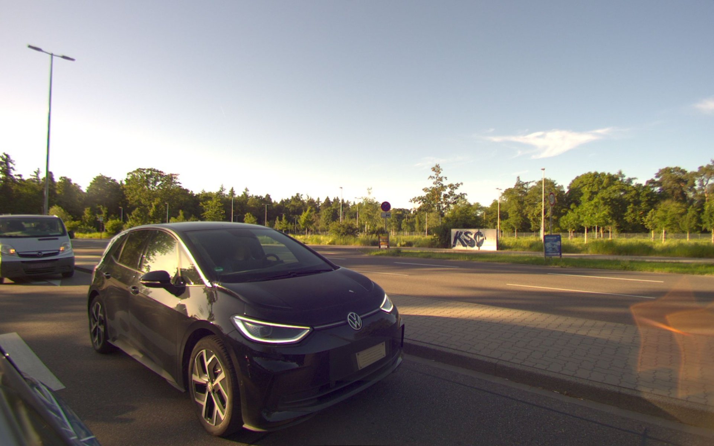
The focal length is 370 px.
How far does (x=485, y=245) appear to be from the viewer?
24803 millimetres

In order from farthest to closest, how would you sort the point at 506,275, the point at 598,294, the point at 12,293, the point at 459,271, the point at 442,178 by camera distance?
the point at 442,178, the point at 459,271, the point at 506,275, the point at 12,293, the point at 598,294

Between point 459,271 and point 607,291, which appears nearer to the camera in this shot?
point 607,291

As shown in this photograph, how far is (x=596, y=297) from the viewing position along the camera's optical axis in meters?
7.54

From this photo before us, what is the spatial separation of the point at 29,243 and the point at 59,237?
889 mm

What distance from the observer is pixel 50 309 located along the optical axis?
7017 mm

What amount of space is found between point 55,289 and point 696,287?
52.1ft

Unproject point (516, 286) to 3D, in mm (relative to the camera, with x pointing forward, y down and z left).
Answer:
(9103, 1546, -4042)

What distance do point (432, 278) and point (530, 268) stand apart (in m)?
5.60

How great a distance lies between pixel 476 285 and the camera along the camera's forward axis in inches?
366

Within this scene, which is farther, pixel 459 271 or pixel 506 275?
pixel 459 271

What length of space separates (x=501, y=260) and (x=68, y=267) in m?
16.4

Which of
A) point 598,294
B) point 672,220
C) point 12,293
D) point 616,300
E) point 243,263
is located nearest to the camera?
point 243,263

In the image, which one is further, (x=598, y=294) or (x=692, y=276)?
(x=692, y=276)

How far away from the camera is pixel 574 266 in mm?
14671

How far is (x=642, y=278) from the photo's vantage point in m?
10.6

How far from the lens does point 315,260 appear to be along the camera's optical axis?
13.4ft

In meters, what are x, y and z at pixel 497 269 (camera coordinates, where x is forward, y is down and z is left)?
(13.66, 1.69, -5.37)

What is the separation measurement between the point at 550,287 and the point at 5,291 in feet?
44.2

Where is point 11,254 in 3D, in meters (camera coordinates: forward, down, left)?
(10.39, 0.89, 9.52)

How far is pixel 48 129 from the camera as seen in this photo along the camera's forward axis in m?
22.9

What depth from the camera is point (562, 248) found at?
15.4 m

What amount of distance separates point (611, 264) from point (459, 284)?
8.73 m
